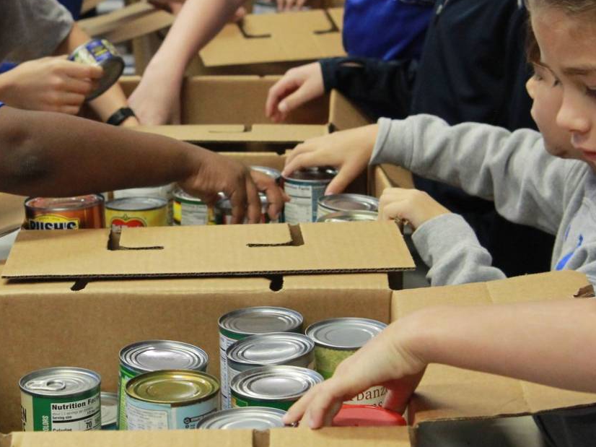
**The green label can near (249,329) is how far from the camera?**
That's 166.1 cm.

